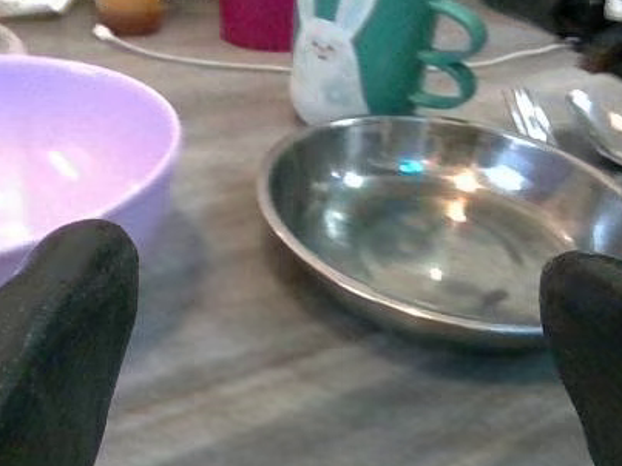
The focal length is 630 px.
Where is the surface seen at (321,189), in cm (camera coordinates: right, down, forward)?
(0.5, -2.0, 28.3)

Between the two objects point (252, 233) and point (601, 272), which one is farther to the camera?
point (252, 233)

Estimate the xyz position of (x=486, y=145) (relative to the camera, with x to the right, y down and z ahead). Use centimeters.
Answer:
(8.4, -4.2, 30.3)

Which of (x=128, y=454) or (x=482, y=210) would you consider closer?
(x=128, y=454)

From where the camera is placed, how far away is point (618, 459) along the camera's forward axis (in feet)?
0.267

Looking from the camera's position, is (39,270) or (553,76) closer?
(39,270)

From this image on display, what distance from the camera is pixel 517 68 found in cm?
49.5

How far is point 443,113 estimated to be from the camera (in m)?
0.402

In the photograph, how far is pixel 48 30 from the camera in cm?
47.8

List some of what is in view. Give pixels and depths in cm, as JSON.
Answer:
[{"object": "spoon", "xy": [618, 138], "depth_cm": 36.0}]

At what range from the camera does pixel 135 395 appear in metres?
0.193

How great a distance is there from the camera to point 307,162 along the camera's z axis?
28.1 cm

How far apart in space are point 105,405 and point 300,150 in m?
0.201

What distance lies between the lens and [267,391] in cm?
20.0

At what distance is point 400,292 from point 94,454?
6.79 inches

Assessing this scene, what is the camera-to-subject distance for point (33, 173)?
245 millimetres

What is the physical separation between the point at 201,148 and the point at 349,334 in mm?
150

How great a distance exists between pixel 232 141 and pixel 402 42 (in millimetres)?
104
